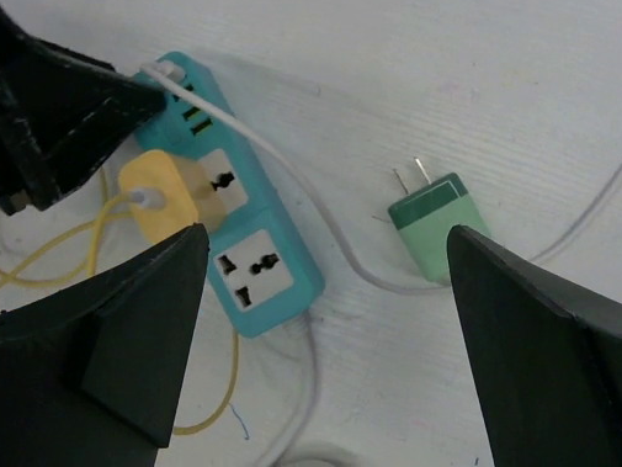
[request] If this photo were mirrored left to right, would the adapter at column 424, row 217 end up on the right half?
[reply] No.
[request] Suppose something hits the adapter on the side next to the yellow plug. Does the adapter move left or right in the image?
[reply] Right.
[request] Trimming the picture strip by strip from its bottom, does the teal power strip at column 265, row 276 survive longer than the yellow plug?
[reply] No.
[request] If the photo is trimmed a little at a time from the top, which of the yellow plug or the teal power strip gets cut off first?
[reply] The yellow plug.
